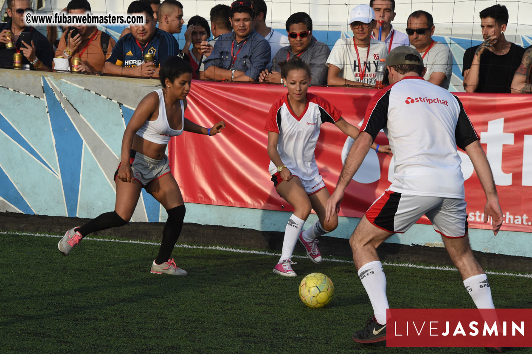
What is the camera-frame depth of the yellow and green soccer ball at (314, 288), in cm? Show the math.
Opposite edges: (298, 290), (334, 290)
Real size across the view ≈ 30.0 cm
Size in the image = 334 - 298 = 36 px
Focal length ≈ 1200 px
Distance = focal length · real size / size in the image = 1200 · 30.0 / 36 = 1000.0 cm
